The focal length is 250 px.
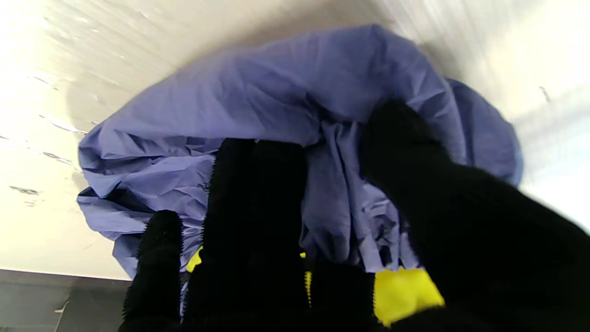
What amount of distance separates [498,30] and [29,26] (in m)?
0.220

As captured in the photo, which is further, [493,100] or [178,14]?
[493,100]

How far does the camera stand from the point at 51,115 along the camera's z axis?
0.472 feet

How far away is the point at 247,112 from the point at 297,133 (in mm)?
21

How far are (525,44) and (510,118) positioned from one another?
0.067 metres

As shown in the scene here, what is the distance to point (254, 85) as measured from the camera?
9.6 cm

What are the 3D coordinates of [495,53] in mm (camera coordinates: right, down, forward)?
(115, -62, 137)

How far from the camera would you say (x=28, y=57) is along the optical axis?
11.6 cm

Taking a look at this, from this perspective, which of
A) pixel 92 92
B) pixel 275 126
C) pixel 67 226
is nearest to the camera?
pixel 275 126

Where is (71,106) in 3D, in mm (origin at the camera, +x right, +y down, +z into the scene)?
(-122, -33, 141)

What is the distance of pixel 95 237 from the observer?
29.1cm

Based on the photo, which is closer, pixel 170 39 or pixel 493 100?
pixel 170 39

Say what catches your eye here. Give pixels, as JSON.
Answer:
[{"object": "rain cover", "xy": [276, 97]}]

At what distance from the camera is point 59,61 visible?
0.119 metres

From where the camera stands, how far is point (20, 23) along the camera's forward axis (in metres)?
0.104

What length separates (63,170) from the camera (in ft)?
0.611

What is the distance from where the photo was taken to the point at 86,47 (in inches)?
4.53

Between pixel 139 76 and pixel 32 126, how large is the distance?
8.3 cm
